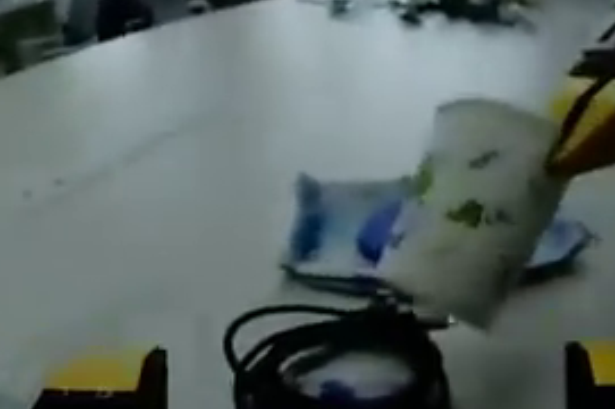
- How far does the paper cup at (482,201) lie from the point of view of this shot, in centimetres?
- The depth is 17.3 centimetres.
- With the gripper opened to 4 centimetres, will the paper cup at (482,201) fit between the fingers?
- No.
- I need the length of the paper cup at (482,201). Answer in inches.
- My estimate is 3.2 inches.
